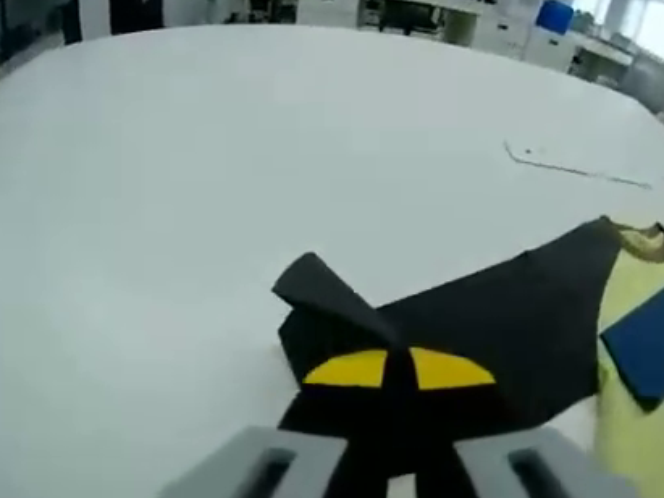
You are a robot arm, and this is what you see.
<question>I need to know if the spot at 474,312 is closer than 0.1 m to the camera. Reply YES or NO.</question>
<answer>NO.</answer>
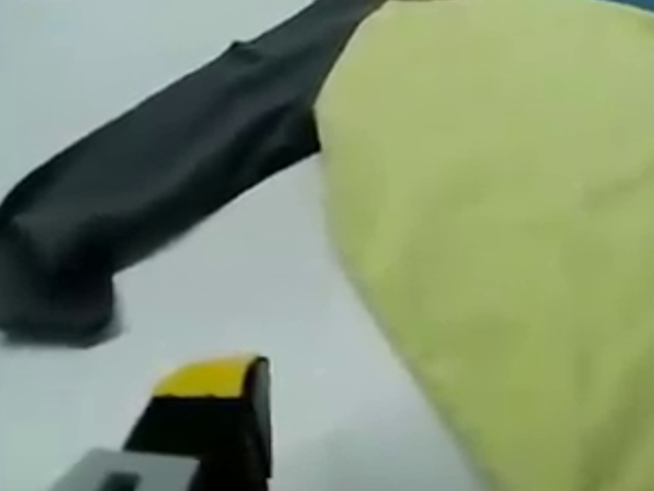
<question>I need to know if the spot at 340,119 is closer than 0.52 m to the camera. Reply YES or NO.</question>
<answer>YES.</answer>
